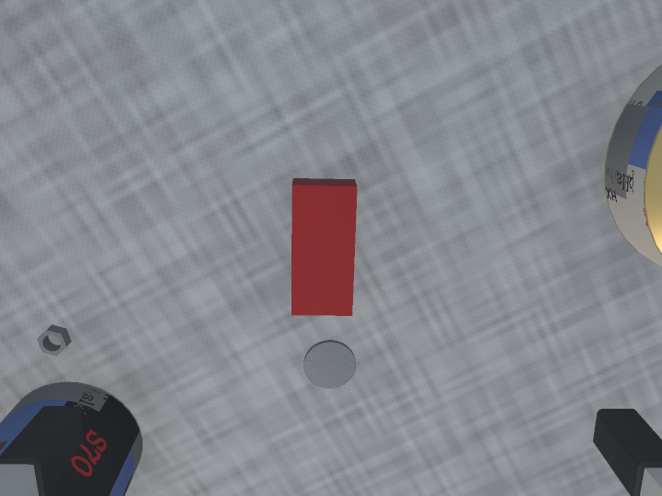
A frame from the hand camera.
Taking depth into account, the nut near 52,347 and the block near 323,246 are 11.2 cm apart.
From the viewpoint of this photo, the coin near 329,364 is 23.0 cm away.
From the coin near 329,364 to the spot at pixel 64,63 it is 14.3 cm.
